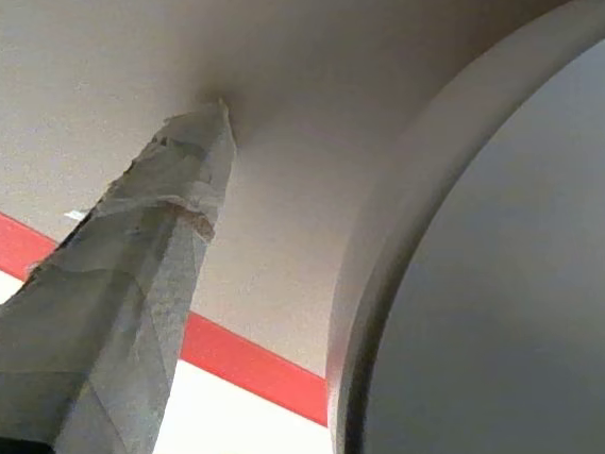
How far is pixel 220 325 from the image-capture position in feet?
0.458

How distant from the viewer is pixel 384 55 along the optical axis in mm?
127

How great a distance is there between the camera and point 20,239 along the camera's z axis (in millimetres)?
127

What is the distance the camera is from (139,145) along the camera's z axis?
4.80 inches

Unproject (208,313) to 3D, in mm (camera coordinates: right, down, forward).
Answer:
(-17, 16, 139)

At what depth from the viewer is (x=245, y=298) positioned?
0.452ft

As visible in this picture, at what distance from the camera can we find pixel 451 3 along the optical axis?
0.411 ft

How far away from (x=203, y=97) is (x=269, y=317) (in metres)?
0.045

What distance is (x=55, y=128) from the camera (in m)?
0.119

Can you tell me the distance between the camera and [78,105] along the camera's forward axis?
11.8 centimetres

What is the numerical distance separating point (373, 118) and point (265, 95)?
2.0 cm

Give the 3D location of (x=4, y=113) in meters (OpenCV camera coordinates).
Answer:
(-0.046, -0.018, 0.117)

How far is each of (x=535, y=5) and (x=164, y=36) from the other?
6.9cm

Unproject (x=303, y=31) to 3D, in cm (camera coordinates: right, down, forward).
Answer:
(0.0, -3.5, 12.3)

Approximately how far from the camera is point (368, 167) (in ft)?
0.433
